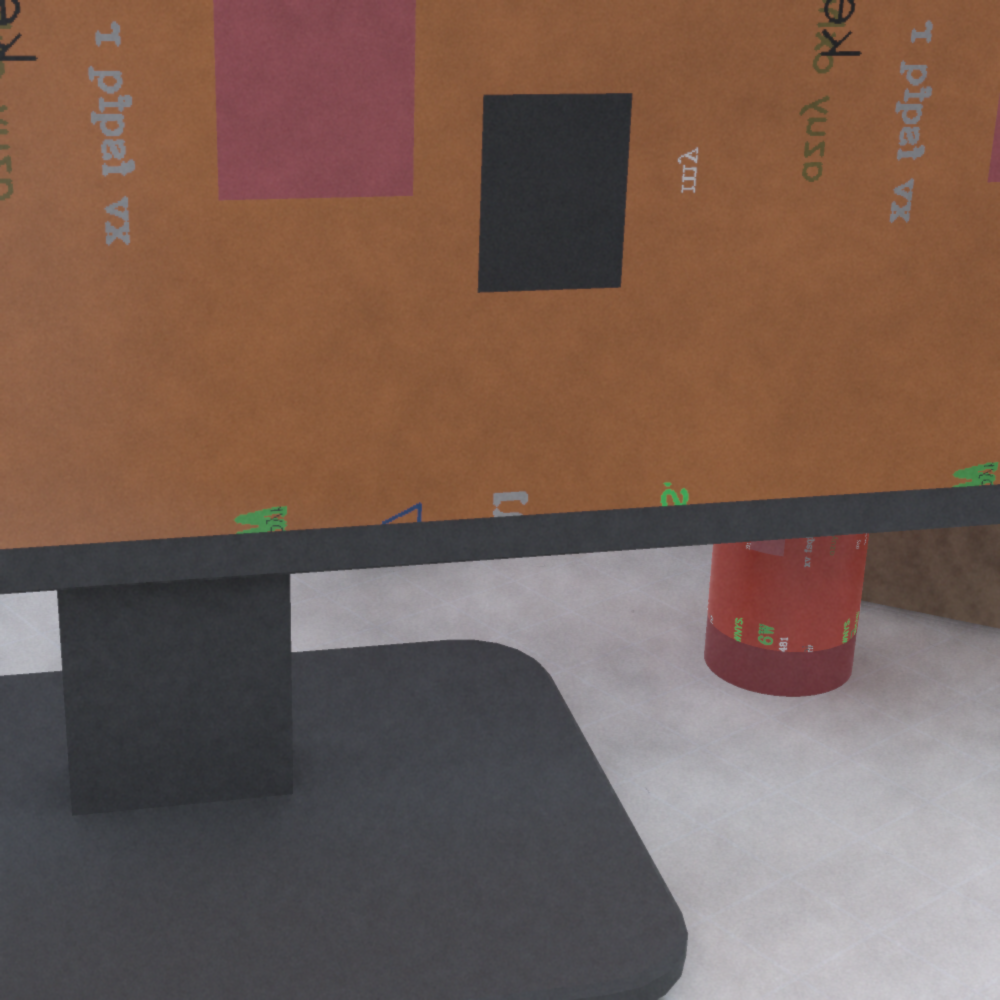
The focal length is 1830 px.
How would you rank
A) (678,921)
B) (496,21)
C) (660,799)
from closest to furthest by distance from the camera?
(496,21), (678,921), (660,799)

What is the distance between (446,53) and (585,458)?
10.2 cm

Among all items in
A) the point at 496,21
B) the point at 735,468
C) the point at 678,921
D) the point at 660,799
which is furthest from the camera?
the point at 660,799

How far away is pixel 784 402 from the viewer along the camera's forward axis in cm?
44.4

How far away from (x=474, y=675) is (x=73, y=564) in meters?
0.147

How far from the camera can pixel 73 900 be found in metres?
0.420

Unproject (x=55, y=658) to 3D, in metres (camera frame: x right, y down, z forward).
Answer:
(-0.134, 0.048, 0.550)

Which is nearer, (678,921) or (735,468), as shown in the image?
(678,921)

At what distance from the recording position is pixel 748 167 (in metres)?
0.418

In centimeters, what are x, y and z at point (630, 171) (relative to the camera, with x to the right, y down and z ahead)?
(2.9, -7.4, 41.2)

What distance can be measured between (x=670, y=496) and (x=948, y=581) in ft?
0.575

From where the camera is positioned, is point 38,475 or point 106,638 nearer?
point 38,475

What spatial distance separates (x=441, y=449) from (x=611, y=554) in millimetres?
215

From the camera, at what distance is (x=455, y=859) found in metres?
0.441

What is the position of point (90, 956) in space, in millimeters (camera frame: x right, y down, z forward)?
(-90, 100, 401)

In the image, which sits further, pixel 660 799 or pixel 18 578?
pixel 660 799

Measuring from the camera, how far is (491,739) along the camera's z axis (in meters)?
0.494

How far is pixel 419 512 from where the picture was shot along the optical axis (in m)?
0.432

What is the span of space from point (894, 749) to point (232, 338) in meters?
0.230

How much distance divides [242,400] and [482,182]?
0.238 feet

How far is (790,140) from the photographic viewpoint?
0.418 metres

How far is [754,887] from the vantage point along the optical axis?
1.480ft

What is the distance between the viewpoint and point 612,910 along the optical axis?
42.3cm
